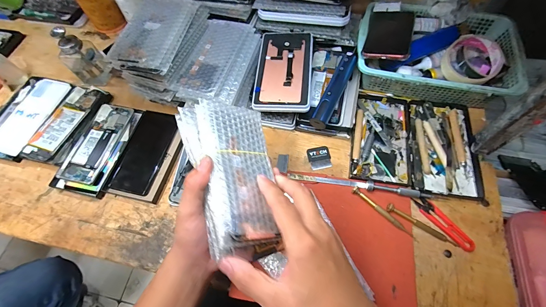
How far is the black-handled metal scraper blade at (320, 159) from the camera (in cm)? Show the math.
Opposite edges: (308, 160), (330, 155)
True span across the line of sight ≈ 4.1 cm
Span in the image = √((330 − 308)² + (160 − 155)²) = 23 px
Focal length ≈ 260 px
Depth = focal length × true span ÷ span in the image = 260 × 4.1 ÷ 23 = 46.3 cm
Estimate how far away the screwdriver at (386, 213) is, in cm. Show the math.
Opposite edges: (353, 188), (413, 236)
True span across the line of sight ≈ 11.9 cm
Span in the image = √((413 − 353)² + (236 − 188)²) = 77 px
Depth = focal length × true span ÷ span in the image = 260 × 11.9 ÷ 77 = 40.2 cm
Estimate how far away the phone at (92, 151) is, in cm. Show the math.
Opposite edges: (117, 106), (75, 192)
True span across the line of sight ≈ 18.0 cm
Span in the image = √((117 − 75)² + (192 − 106)²) = 96 px
Depth = focal length × true span ÷ span in the image = 260 × 18.0 ÷ 96 = 48.8 cm
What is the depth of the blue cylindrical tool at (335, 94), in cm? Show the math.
Opposite edges: (354, 51), (314, 127)
True span across the line of sight ≈ 15.5 cm
Span in the image = √((354 − 314)² + (127 − 51)²) = 86 px
Depth = focal length × true span ÷ span in the image = 260 × 15.5 ÷ 86 = 46.9 cm
